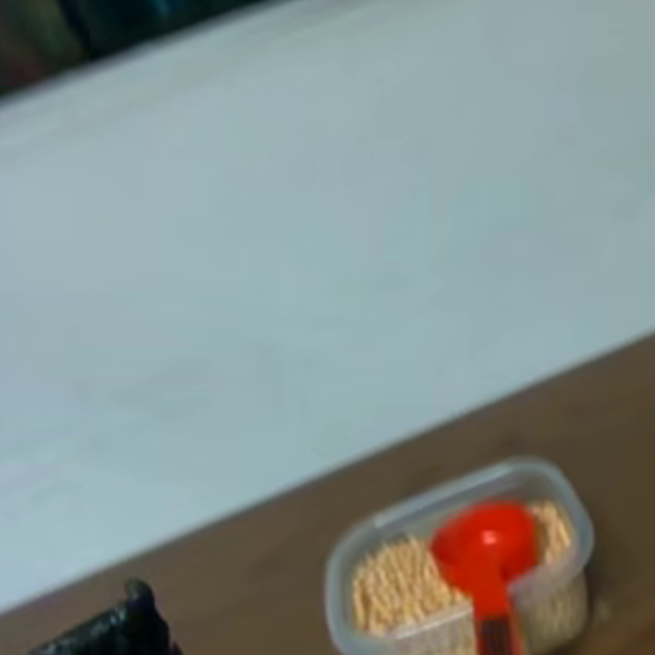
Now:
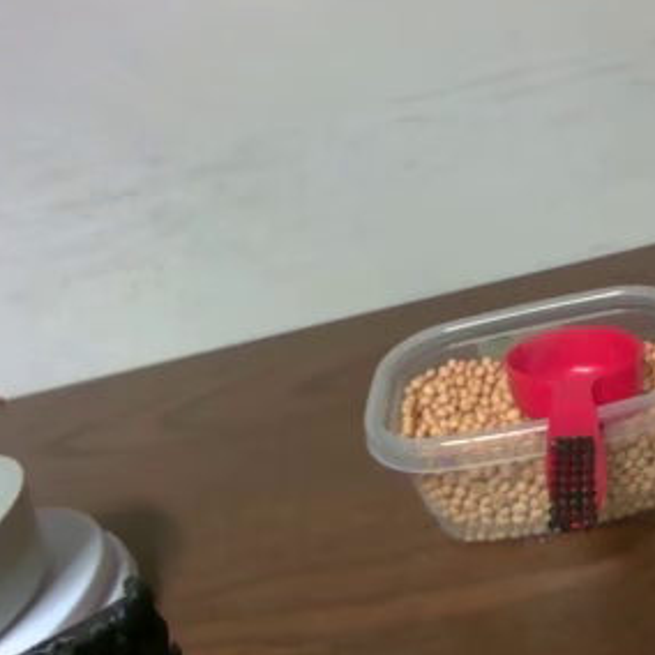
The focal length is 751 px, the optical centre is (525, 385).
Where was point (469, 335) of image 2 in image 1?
[396, 525]
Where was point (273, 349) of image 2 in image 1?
[216, 535]
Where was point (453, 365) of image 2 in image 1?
[388, 551]
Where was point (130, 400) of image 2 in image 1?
[90, 609]
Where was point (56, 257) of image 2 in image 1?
[1, 492]
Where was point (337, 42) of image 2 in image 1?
[238, 274]
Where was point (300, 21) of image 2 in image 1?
[203, 263]
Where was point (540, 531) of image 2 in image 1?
out of view
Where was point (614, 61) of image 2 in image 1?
[473, 250]
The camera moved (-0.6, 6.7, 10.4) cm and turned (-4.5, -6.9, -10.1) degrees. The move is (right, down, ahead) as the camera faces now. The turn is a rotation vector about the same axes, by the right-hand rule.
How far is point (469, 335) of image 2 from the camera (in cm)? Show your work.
Match in image 1: (396, 525)
Lens distortion: small
With the camera's turn undone = (396, 525) rotated by (4.5, 6.9, 10.1) degrees = (471, 447)
Shift in y = 447 − 335 = 112 px
Pixels from centre = 447 − 385 = 62 px
Depth = (focal length × move down − pixels from centre × move ahead) ÷ shift = (751 × 6.7 − 62 × 10.4) ÷ 112 = (5031.7 − 644.8) ÷ 112 = 4386.9 ÷ 112 = 39.2 cm
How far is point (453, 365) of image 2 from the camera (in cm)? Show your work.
Match in image 1: (388, 551)
Lens distortion: small
With the camera's turn undone = (388, 551) rotated by (4.5, 6.9, 10.1) degrees = (460, 470)
Shift in y = 470 − 365 = 105 px
Pixels from centre = 470 − 385 = 85 px
Depth = (focal length × move down − pixels from centre × move ahead) ÷ shift = (751 × 6.7 − 85 × 10.4) ÷ 105 = (5031.7 − 884) ÷ 105 = 4147.7 ÷ 105 = 39.5 cm
